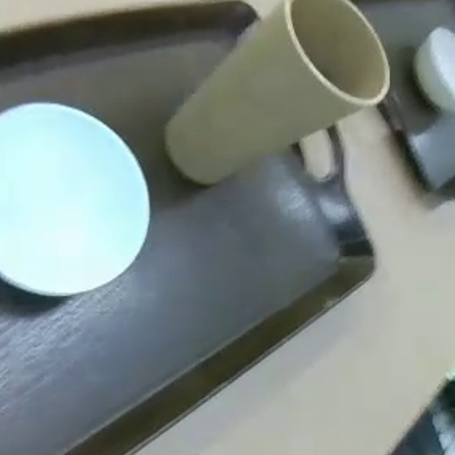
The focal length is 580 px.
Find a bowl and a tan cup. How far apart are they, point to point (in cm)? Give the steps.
Bowl: at (53, 201), depth ≈ 33.7 cm
Tan cup: at (307, 66), depth ≈ 30.8 cm
Gap in the image plane ≈ 17.5 cm
Depth gap = 33.7 - 30.8 = 2.9 cm
Straight-line distance = √(gap in the image plane² + depth gap²) = √(17.5² + 2.9²) = 17.7 cm
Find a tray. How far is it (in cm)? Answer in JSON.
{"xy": [50, 390], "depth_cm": 32.4}
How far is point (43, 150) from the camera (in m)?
0.323
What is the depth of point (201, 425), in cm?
39.4
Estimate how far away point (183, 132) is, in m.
0.404
